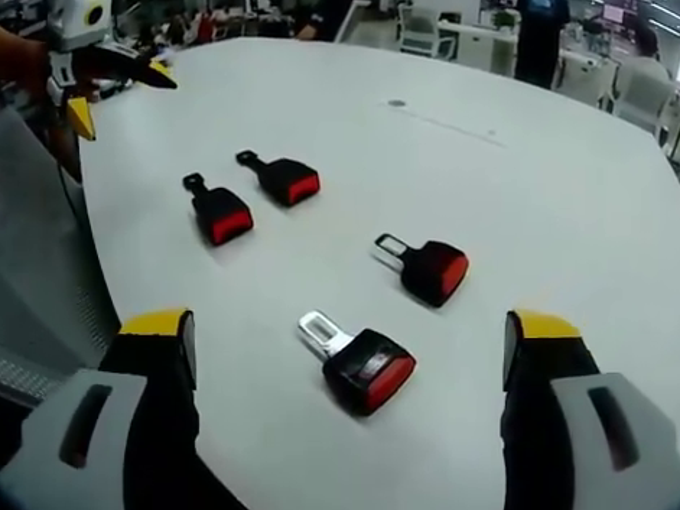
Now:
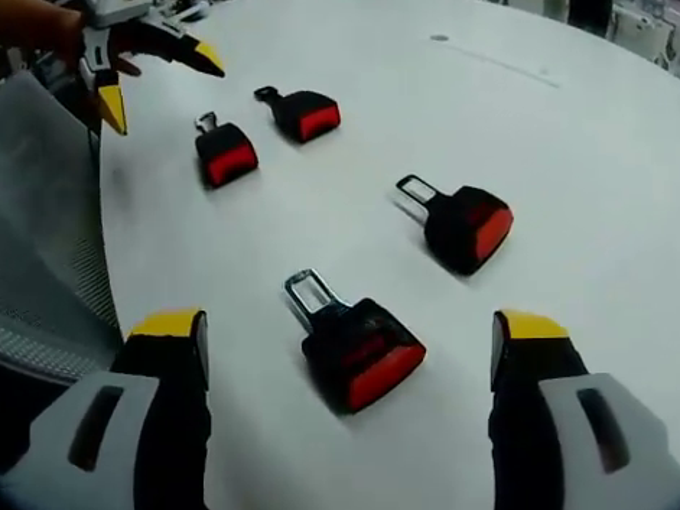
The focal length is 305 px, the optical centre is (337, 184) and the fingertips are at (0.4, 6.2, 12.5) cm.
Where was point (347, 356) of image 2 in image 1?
[357, 372]
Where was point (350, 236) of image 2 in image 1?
[341, 284]
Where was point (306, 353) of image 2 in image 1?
[325, 373]
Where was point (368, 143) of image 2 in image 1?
[345, 205]
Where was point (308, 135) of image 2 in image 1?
[294, 200]
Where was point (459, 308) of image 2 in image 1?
[435, 331]
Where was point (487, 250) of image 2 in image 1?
[451, 287]
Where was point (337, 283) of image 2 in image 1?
[337, 321]
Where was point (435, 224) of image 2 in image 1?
[409, 271]
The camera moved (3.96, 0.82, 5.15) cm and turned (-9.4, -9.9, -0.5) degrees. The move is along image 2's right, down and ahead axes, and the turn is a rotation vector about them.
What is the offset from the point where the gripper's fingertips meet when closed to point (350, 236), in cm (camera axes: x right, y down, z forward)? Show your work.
Match in image 1: (341, 284)
Lens distortion: small
With the camera's turn undone = (341, 284) rotated by (9.4, 9.9, 0.5) degrees = (393, 232)
Disparity in x = 393 - 350 = 43 px
Pixels from centre = 393 - 337 = 56 px
Depth = (focal length * move right - pixels from centre * move ahead) / disparity = (305 * 3.96 - 56 * 5.15) / 43 = (1207.8 - 288.4) / 43 = 919.4 / 43 = 21.4 cm
Right of the camera = (x - centre x) * depth / focal length = (350 - 337) * 21.4 / 305 = 0.9 cm
Down from the camera = (y - centre y) * depth / focal length = (236 - 184) * 21.4 / 305 = 3.6 cm
From the fingertips = (right, down, depth) - fingertips = (0.9, 3.6, 21.4) - (0.4, 6.2, 12.5) = (0.5, -2.6, 8.9) cm
Would the fingertips close on that exact spot? no
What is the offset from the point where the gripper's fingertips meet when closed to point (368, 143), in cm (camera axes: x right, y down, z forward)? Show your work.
Match in image 1: (345, 205)
Lens distortion: small
With the camera's turn undone = (345, 205) rotated by (9.4, 9.9, 0.5) degrees = (399, 155)
Disparity in x = 399 - 368 = 31 px
Pixels from centre = 399 - 337 = 62 px
Depth = (focal length * move right - pixels from centre * move ahead) / disparity = (305 * 3.96 - 62 * 5.15) / 31 = (1207.8 - 319.3) / 31 = 888.5 / 31 = 28.7 cm
Right of the camera = (x - centre x) * depth / focal length = (368 - 337) * 28.7 / 305 = 2.9 cm
Down from the camera = (y - centre y) * depth / focal length = (143 - 184) * 28.7 / 305 = -3.9 cm
From the fingertips = (right, down, depth) - fingertips = (2.9, -3.9, 28.7) - (0.4, 6.2, 12.5) = (2.5, -10.1, 16.2) cm
Would the fingertips close on that exact spot? no
